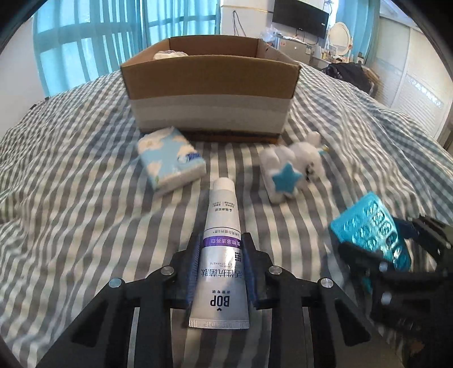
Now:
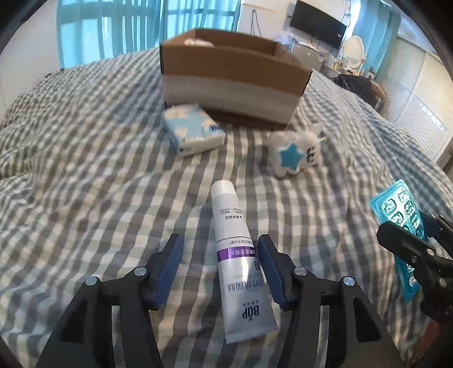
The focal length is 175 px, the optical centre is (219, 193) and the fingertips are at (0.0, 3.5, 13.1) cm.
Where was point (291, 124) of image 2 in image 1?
[285, 132]
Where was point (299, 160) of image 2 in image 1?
[296, 181]
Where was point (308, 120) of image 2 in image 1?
[303, 123]
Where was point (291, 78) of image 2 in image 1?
[278, 80]
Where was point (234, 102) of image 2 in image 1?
[216, 117]
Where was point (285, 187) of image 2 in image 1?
[282, 216]
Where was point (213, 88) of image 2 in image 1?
[189, 106]
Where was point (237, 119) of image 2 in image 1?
[221, 136]
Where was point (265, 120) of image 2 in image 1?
[254, 133]
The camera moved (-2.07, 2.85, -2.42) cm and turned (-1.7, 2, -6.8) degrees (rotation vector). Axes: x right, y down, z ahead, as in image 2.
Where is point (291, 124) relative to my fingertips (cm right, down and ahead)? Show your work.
Match in image 1: (285, 132)
Lens distortion: too large to triangulate
Depth: about 23.5 cm
Right of the camera: about 11.0 cm
Down from the camera: about -10.5 cm
Offset = (right, down, depth) - fingertips = (11.0, -10.5, 23.5) - (0.0, 3.5, 13.1) = (11.0, -14.0, 10.4) cm
Between the fingers? no
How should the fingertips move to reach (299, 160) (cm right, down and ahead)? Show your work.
Match in image 1: (296, 181)
Lens distortion: too large to triangulate
Depth: about 16.9 cm
Right of the camera: about 8.5 cm
Down from the camera: about -3.6 cm
Offset = (right, down, depth) - fingertips = (8.5, -3.6, 16.9) - (0.0, 3.5, 13.1) = (8.5, -7.1, 3.8) cm
Between the fingers? no
